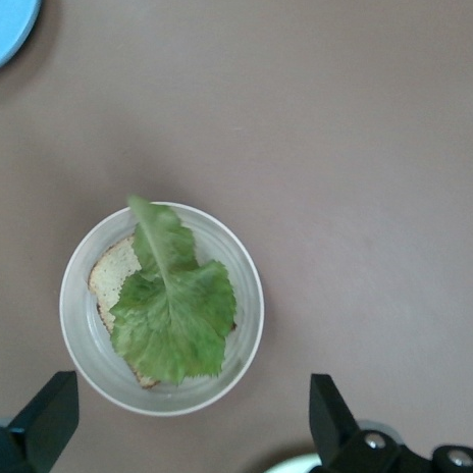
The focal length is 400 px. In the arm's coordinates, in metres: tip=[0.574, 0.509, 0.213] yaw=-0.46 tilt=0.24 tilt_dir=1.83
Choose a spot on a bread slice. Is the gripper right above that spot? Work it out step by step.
Bread slice: at (113, 279)
Where the gripper would land: (245, 318)
Offset right in the picture ≈ -0.128 m
Offset up in the picture ≈ 0.037 m
Picture right, in the arm's axes = (cos(yaw), sin(yaw)) = (cos(-0.46), sin(-0.46)) = (0.896, -0.444)
Picture up, in the arm's axes = (-sin(yaw), cos(yaw)) = (0.444, 0.896)
Move = offset right × picture right + offset up × picture up = -0.128 × (0.896, -0.444) + 0.037 × (0.444, 0.896) = (-0.098, 0.090) m
Goal = tip + move = (0.574, 0.509) + (-0.098, 0.090) = (0.476, 0.599) m
Length of the move = √((-0.098)² + 0.090²) = 0.133 m
Lined up (within 0.02 m)? 0.133 ≥ 0.02, so no
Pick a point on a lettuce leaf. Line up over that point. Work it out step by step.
Lettuce leaf: at (171, 311)
Where the gripper would land: (245, 318)
Offset right in the picture ≈ -0.057 m
Offset up in the picture ≈ 0.012 m
Picture right, in the arm's axes = (cos(yaw), sin(yaw)) = (cos(-0.46), sin(-0.46)) = (0.896, -0.444)
Picture up, in the arm's axes = (-sin(yaw), cos(yaw)) = (0.444, 0.896)
Move = offset right × picture right + offset up × picture up = -0.057 × (0.896, -0.444) + 0.012 × (0.444, 0.896) = (-0.046, 0.036) m
Goal = tip + move = (0.574, 0.509) + (-0.046, 0.036) = (0.528, 0.545) m
Length of the move = √((-0.046)² + 0.036²) = 0.058 m
Lined up before moving (within 0.02 m)? 0.058 ≥ 0.02, so no
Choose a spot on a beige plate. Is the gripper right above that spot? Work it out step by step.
Beige plate: at (84, 346)
Where the gripper would land: (245, 318)
Offset right in the picture ≈ -0.159 m
Offset up in the picture ≈ -0.028 m
Picture right, in the arm's axes = (cos(yaw), sin(yaw)) = (cos(-0.46), sin(-0.46)) = (0.896, -0.444)
Picture up, in the arm's axes = (-sin(yaw), cos(yaw)) = (0.444, 0.896)
Move = offset right × picture right + offset up × picture up = -0.159 × (0.896, -0.444) + (-0.028) × (0.444, 0.896) = (-0.155, 0.046) m
Goal = tip + move = (0.574, 0.509) + (-0.155, 0.046) = (0.419, 0.555) m
Length of the move = √((-0.155)² + 0.046²) = 0.162 m
Lined up (within 0.02 m)? 0.162 ≥ 0.02, so no
